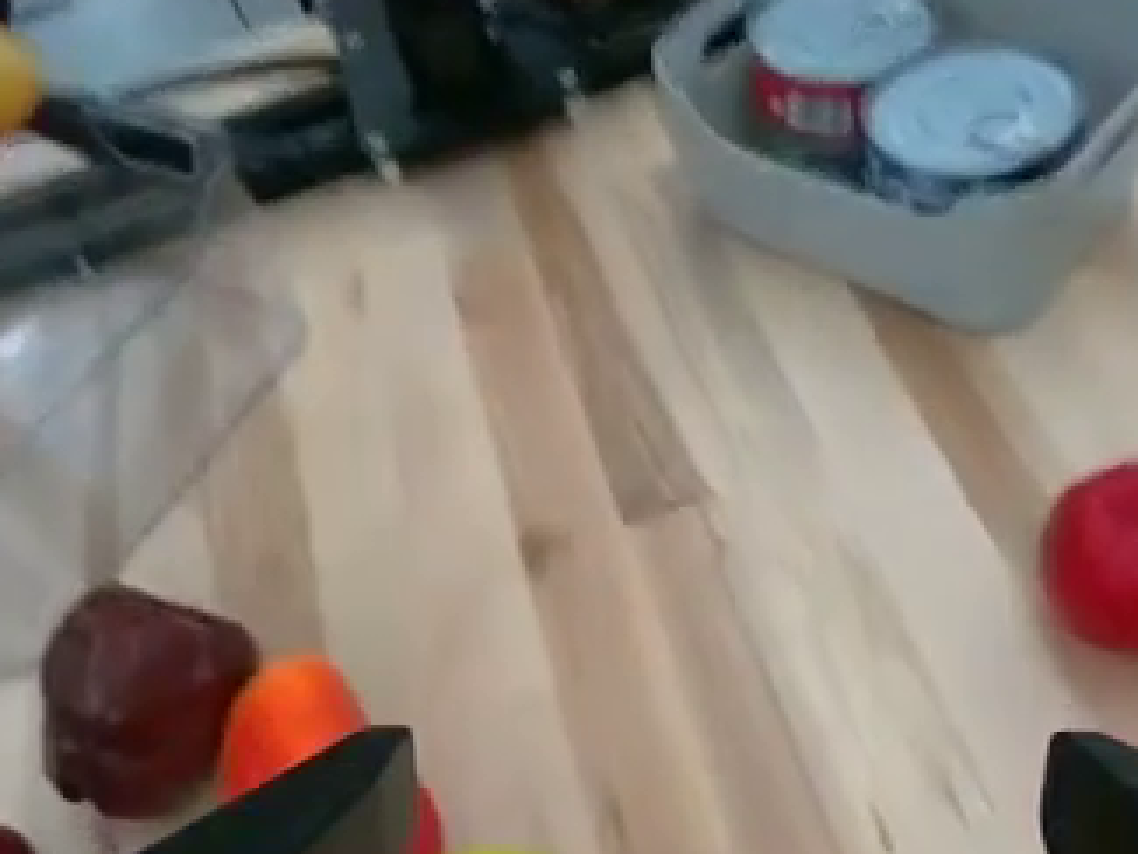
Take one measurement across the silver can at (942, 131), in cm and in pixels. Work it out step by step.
Physical span ≈ 8.6 cm
Opposite edges: (865, 160), (1072, 83)
Apparent span = √((1072 − 865)² + (160 − 83)²) = 221 px
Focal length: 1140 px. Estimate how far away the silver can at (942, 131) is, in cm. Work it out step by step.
Distance from the camera = focal length × physical span / apparent span = 1140 × 8.6 / 221 = 44.4 cm
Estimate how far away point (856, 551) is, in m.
0.443
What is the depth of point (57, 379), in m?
0.585
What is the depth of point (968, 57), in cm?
47.1
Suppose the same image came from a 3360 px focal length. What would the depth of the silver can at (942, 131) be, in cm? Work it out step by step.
Distance from the camera = focal length × physical span / apparent span = 3360 × 8.6 / 221 = 130.8 cm
